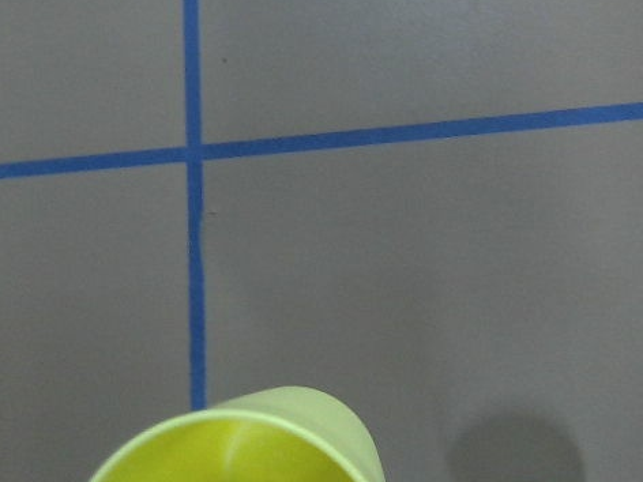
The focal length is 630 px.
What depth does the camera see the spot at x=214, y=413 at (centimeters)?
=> 19.2cm
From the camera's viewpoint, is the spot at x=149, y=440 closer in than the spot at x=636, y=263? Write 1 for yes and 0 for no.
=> 1
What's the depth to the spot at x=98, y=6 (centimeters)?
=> 39.8cm
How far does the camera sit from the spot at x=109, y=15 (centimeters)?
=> 39.7cm
